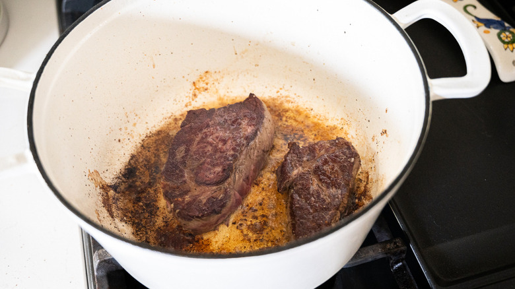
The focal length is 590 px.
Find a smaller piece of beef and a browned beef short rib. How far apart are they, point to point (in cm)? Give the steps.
Smaller piece of beef: pixel (319, 183), depth: about 42.4 cm
Browned beef short rib: pixel (216, 162), depth: about 43.0 cm
Offset across the image: about 7.6 cm
Depth offset = 43.0 - 42.4 = 0.6 cm
Total distance = sqrt(offset across the image^2 + depth offset^2) = sqrt(7.6^2 + 0.6^2) = 7.6 cm
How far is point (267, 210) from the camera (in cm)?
44.1
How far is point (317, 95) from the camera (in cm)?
50.5
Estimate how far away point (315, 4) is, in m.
0.453
